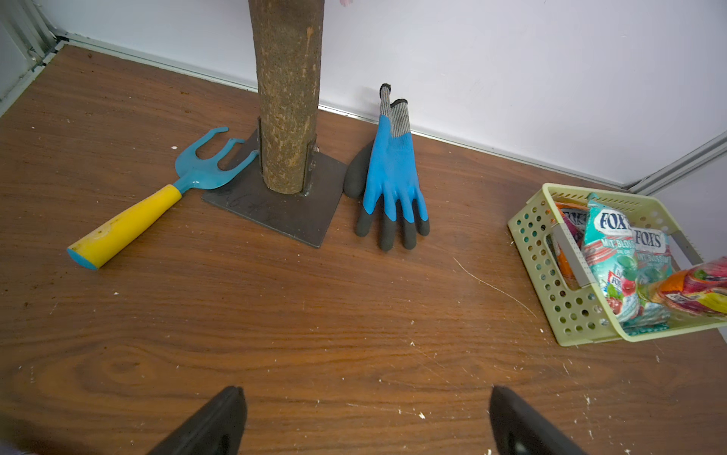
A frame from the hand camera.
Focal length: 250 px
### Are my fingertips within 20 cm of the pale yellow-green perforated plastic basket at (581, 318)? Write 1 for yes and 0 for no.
0

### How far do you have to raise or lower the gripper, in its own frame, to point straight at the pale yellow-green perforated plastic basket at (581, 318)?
13.2 cm down

